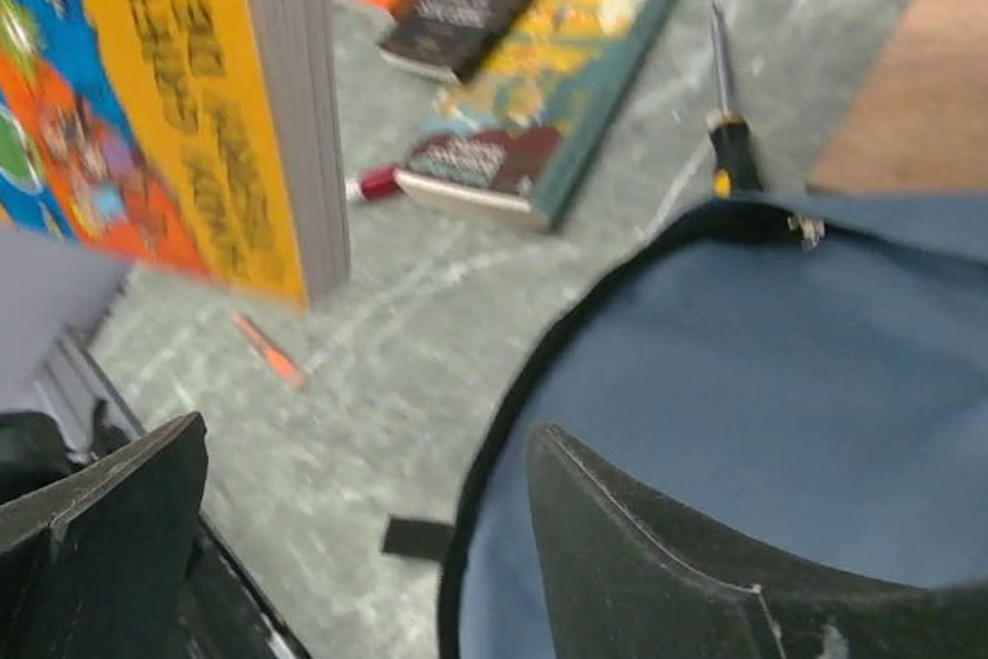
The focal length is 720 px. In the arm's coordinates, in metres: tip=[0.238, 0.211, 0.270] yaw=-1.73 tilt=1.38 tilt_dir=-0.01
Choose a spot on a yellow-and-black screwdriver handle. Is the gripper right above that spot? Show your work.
Yellow-and-black screwdriver handle: pixel (730, 134)
Going straight down, the gripper lands at: (709, 581)
Gap right in the picture ~ 0.059 m
Gap up in the picture ~ 0.231 m
Picture right, in the arm's axes = (cos(yaw), sin(yaw)) = (cos(-1.73), sin(-1.73)) = (-0.159, -0.987)
Picture up, in the arm's axes = (-sin(yaw), cos(yaw)) = (0.987, -0.159)
Move = gap right * picture right + gap up * picture up = 0.059 * (-0.159, -0.987) + 0.231 * (0.987, -0.159) = (0.219, -0.095) m
Goal = tip + move = (0.238, 0.211) + (0.219, -0.095) = (0.457, 0.116) m
Distance to move = sqrt(0.219**2 + (-0.095)**2) = 0.239 m
Lined up (within 0.02 m)? 0.239 >= 0.02, so no
